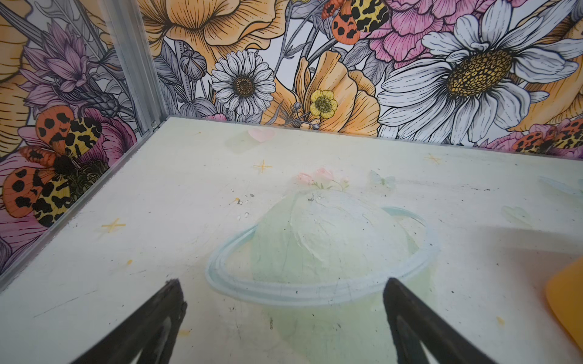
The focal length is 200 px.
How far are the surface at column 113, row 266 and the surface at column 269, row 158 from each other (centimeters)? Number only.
23
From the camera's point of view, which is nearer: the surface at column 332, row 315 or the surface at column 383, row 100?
surface at column 332, row 315
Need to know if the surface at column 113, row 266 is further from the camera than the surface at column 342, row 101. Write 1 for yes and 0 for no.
0
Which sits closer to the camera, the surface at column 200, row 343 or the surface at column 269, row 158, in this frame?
surface at column 200, row 343
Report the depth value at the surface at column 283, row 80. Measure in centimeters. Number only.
41
